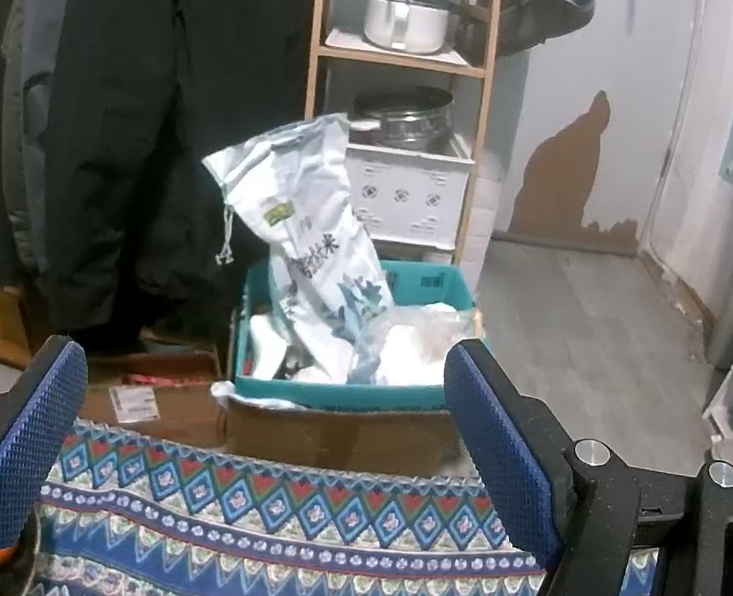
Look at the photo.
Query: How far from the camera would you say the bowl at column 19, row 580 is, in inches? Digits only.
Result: 12.1
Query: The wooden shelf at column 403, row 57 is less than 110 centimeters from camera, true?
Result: yes
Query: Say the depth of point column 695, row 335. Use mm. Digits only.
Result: 1449
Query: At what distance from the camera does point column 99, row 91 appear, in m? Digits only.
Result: 0.521
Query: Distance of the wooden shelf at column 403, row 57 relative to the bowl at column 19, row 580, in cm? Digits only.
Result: 83.1
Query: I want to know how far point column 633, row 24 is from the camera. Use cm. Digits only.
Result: 136.6
